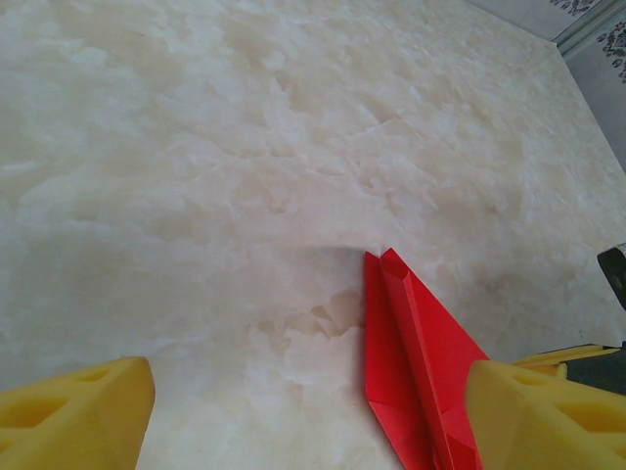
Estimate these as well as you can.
Query: please estimate depth for the point at (317, 381)
[A] 40 cm [B] 132 cm [C] 22 cm [D] 72 cm
Result: C
Query: how much farther is the point at (287, 37) compared to the point at (231, 250)
[A] 10 cm [B] 14 cm
Result: A
Query: Which has the larger distance to the camera, the point at (554, 439) or the point at (167, 272)?
[A] the point at (167, 272) [B] the point at (554, 439)
Result: A
Query: Of the point at (113, 143) and the point at (387, 171), which lies nearer to the camera?
[A] the point at (387, 171) [B] the point at (113, 143)
Result: B
Query: How far do you reckon the point at (317, 381) is from the point at (387, 171)?
[A] 9 cm [B] 18 cm
Result: B
